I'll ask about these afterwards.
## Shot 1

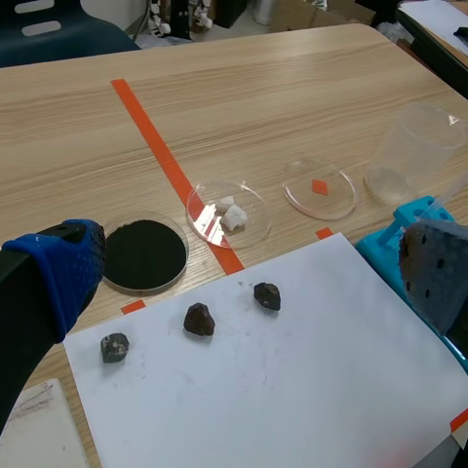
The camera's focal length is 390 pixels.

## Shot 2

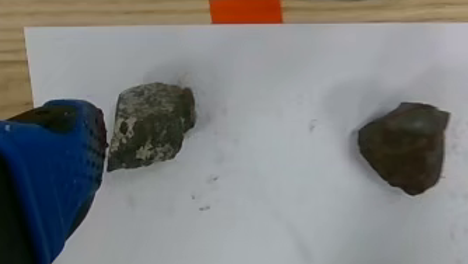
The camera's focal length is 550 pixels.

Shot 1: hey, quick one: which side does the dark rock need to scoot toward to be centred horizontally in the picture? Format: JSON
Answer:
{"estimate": "right"}
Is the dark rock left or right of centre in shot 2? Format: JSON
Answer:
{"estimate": "right"}
